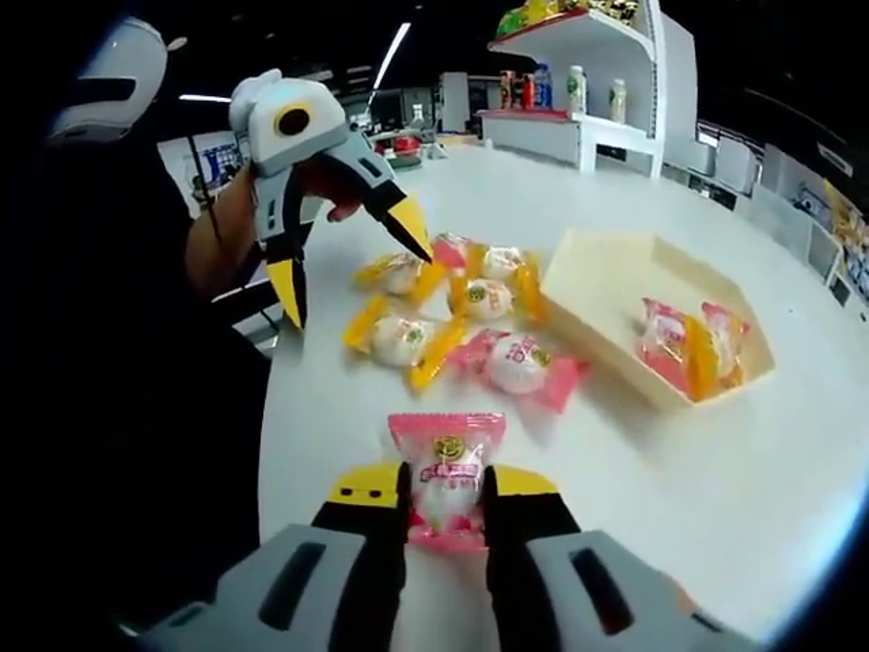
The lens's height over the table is 13.2 centimeters.
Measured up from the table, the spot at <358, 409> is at 0.0 centimeters.
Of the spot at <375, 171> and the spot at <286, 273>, the spot at <375, 171> is higher.
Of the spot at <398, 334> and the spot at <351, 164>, the spot at <351, 164> is higher.
